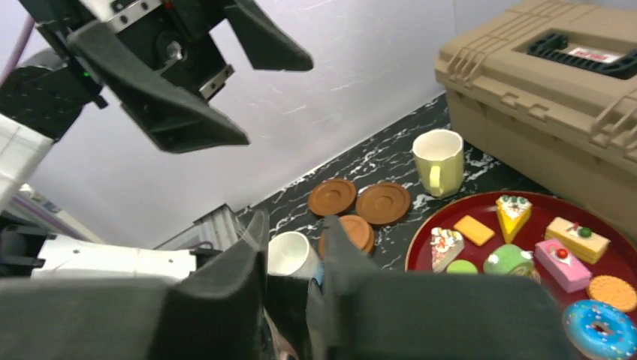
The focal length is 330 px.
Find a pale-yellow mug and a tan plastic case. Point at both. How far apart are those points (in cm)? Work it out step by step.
Pale-yellow mug: pixel (439, 154), depth ~ 57.3 cm
Tan plastic case: pixel (544, 112), depth ~ 43.9 cm
Gap across the image ~ 10.6 cm
Depth gap = 57.3 - 43.9 = 13.4 cm
Total distance = sqrt(gap across the image**2 + depth gap**2) = sqrt(10.6**2 + 13.4**2) = 17.1 cm
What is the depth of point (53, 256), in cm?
40.8
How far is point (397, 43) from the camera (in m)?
0.79
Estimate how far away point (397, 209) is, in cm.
62.9
